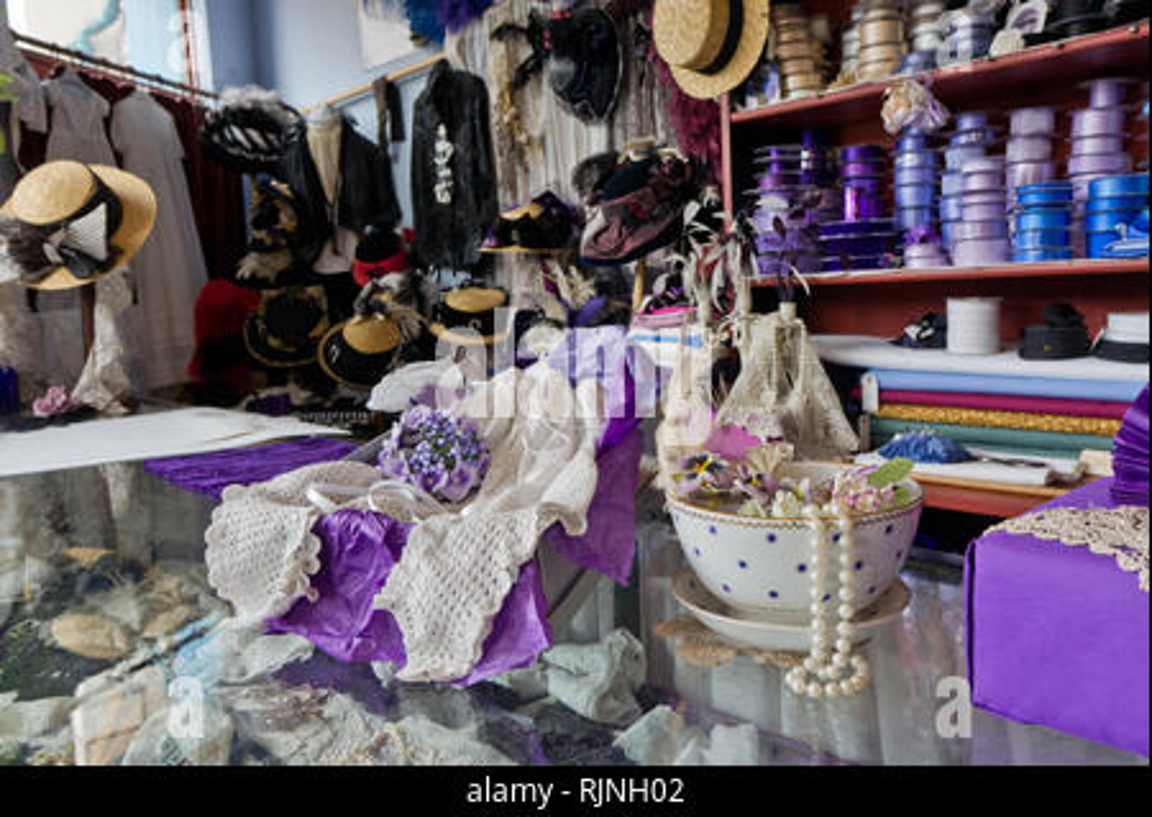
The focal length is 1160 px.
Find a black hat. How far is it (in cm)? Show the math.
Position in the image: (249, 129)
Edge pixels: (208, 152), (290, 106)
Apparent span = sqrt((290 - 208)**2 + (152 - 106)**2) = 94 px
True span ~ 29.9 cm
Distance = focal length * true span / apparent span = 1160 * 29.9 / 94 = 369.0 cm
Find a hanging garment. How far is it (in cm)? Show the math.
Position in the image: (167, 242)
Edge pixels: (144, 93), (175, 382)
Apparent span = sqrt((175 - 144)**2 + (382 - 93)**2) = 291 px
True span ~ 103.0 cm
Distance = focal length * true span / apparent span = 1160 * 103.0 / 291 = 410.6 cm
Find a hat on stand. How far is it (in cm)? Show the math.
Position in the image: (288, 326)
Edge pixels: (257, 359), (323, 290)
Apparent span = sqrt((323 - 257)**2 + (359 - 290)**2) = 95 px
True span ~ 31.6 cm
Distance = focal length * true span / apparent span = 1160 * 31.6 / 95 = 385.9 cm
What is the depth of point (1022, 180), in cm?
234.2
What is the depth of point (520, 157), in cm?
338.5
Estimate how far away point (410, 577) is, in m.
1.815
